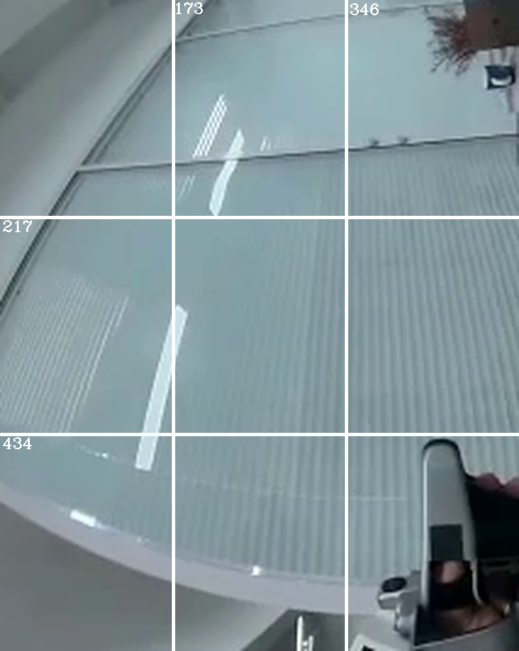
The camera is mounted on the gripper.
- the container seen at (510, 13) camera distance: 0.53 meters
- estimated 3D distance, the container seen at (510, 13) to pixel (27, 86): 2.88 meters
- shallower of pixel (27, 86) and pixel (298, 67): pixel (298, 67)
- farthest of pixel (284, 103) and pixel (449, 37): pixel (284, 103)
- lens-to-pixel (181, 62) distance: 1.65 meters
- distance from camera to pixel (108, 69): 1.82 meters
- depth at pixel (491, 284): 0.79 meters
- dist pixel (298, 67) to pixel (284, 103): 0.28 meters
